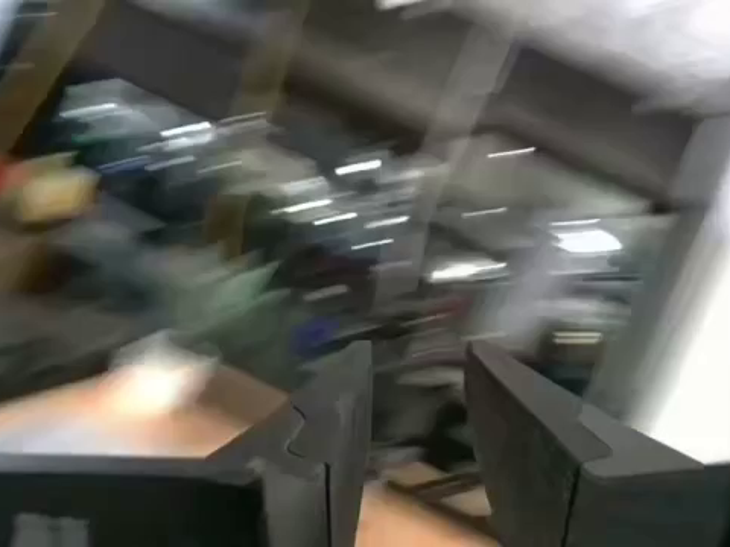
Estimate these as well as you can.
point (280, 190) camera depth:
2.54 m
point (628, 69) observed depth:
2.29 m
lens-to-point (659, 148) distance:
2.33 m
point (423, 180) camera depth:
2.52 m
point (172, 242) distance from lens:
2.45 m
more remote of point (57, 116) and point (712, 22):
point (57, 116)
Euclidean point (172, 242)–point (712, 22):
2.60 m
